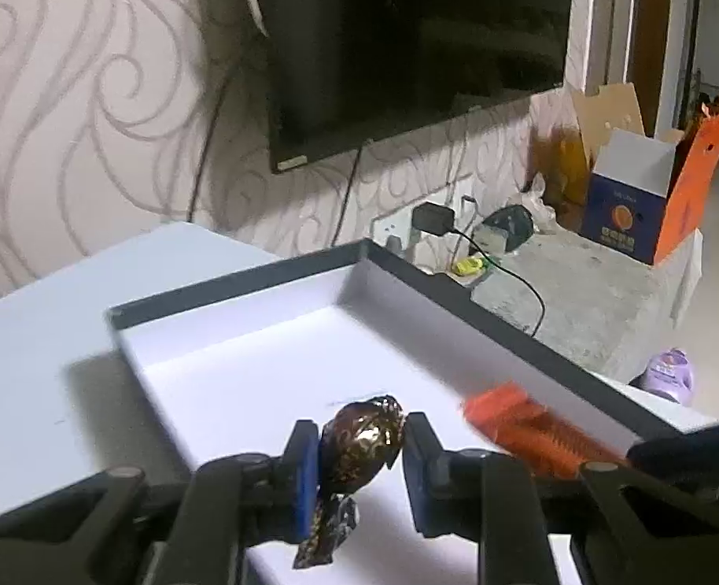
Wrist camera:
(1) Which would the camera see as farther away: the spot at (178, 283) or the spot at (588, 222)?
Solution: The spot at (588, 222)
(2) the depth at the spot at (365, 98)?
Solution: Around 71.7 centimetres
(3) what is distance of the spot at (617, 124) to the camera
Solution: Around 142.4 centimetres
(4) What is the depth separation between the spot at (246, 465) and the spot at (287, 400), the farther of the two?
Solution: Around 19.6 centimetres
